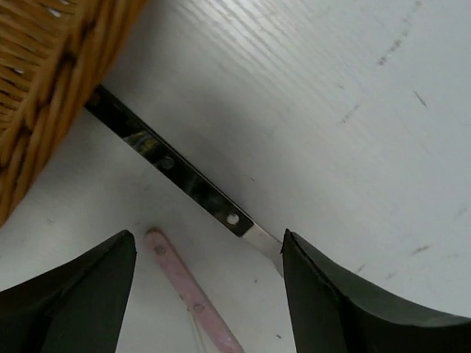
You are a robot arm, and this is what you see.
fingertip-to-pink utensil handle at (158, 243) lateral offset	left by 3.2 centimeters
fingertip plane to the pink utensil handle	3.1 centimeters
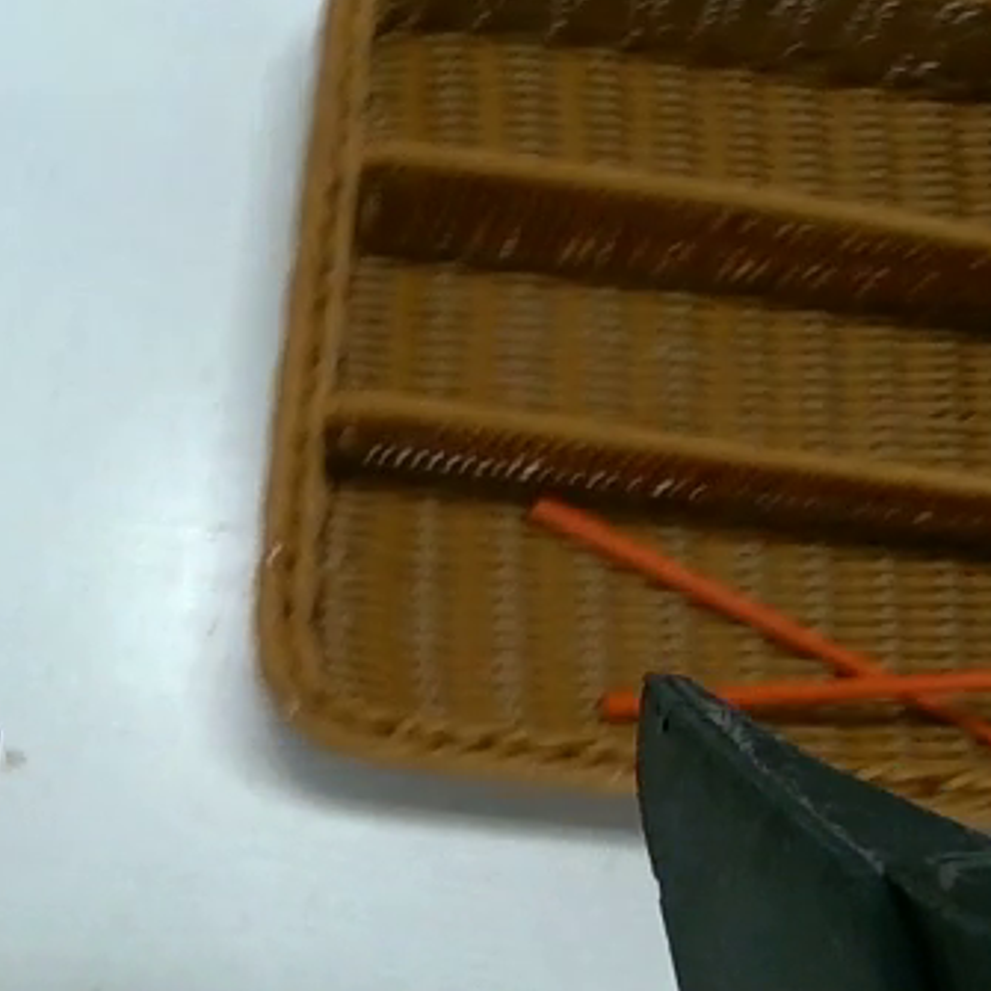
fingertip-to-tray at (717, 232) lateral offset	right by 12.7 centimeters
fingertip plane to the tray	25.3 centimeters
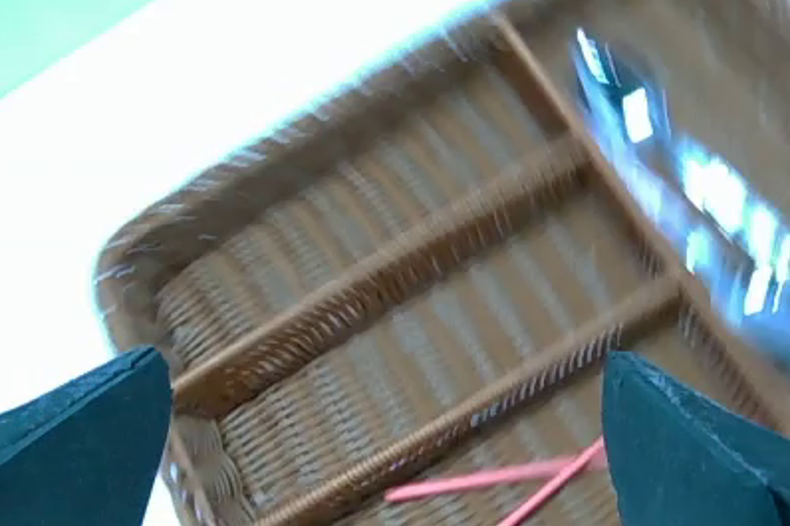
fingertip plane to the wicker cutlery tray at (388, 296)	19.0 centimeters
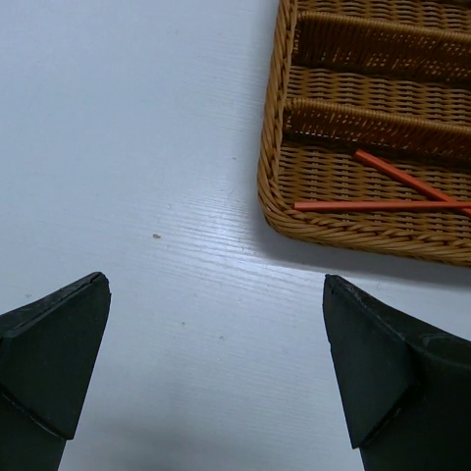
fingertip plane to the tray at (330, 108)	18.8 centimeters
